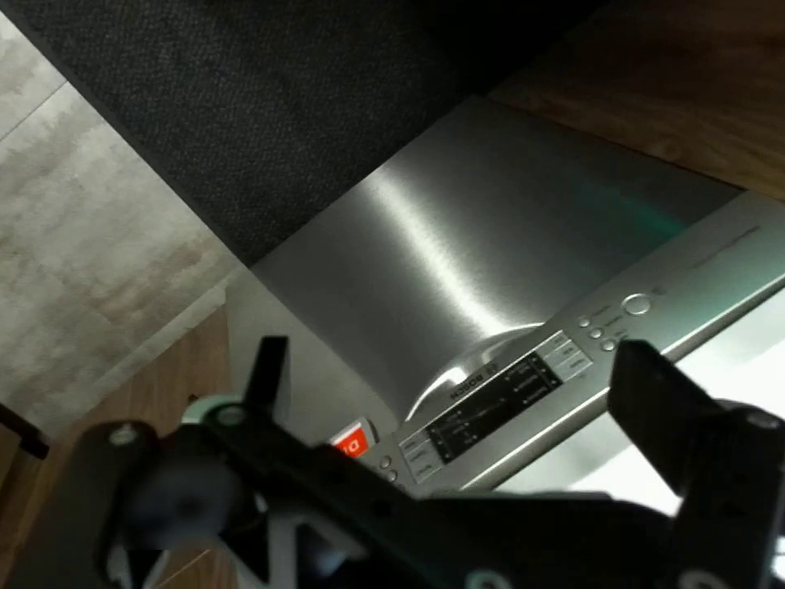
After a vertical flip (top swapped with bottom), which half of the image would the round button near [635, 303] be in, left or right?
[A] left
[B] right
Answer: B
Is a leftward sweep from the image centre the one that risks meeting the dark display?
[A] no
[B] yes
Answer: A
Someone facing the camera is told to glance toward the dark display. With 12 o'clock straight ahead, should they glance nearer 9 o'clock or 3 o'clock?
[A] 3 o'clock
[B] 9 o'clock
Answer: B
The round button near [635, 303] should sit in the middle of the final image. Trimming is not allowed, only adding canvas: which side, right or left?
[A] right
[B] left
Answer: A
